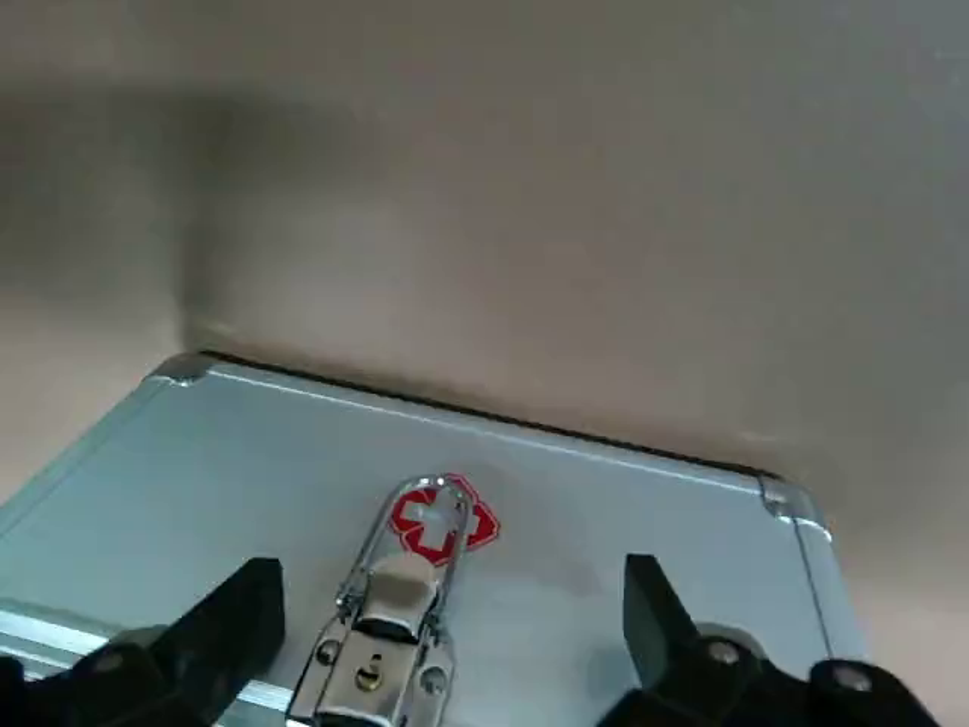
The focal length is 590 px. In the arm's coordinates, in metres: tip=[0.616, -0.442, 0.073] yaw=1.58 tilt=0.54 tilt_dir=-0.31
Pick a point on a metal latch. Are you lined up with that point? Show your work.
Metal latch: at (386, 630)
Going straight down, the gripper lands at: (456, 562)
Error right in the picture ≈ -0.011 m
Error up in the picture ≈ 0.004 m
Picture right, in the arm's axes = (cos(yaw), sin(yaw)) = (cos(1.58), sin(1.58)) = (-0.009, 1.000)
Picture up, in the arm's axes = (-sin(yaw), cos(yaw)) = (-1.000, -0.009)
Move = error right * picture right + error up * picture up = -0.011 * (-0.009, 1.000) + 0.004 * (-1.000, -0.009) = (-0.004, -0.011) m
New position = tip + move = (0.616, -0.442) + (-0.004, -0.011) = (0.612, -0.453) m
Length of the move = sqrt((-0.004)^2 + (-0.011)^2) = 0.012 m
Lined up (within 0.02 m)? 0.012 < 0.02, so yes
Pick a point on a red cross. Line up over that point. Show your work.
Red cross: at (441, 517)
Going straight down, the gripper lands at: (456, 562)
Error right in the picture ≈ -0.008 m
Error up in the picture ≈ -0.002 m
Picture right, in the arm's axes = (cos(yaw), sin(yaw)) = (cos(1.58), sin(1.58)) = (-0.009, 1.000)
Picture up, in the arm's axes = (-sin(yaw), cos(yaw)) = (-1.000, -0.009)
Move = error right * picture right + error up * picture up = -0.008 * (-0.009, 1.000) + (-0.002) * (-1.000, -0.009) = (0.002, -0.008) m
New position = tip + move = (0.616, -0.442) + (0.002, -0.008) = (0.618, -0.450) m
Length of the move = sqrt(0.002^2 + (-0.008)^2) = 0.008 m
Lined up before the move (within 0.02 m)? 0.008 < 0.02, so yes
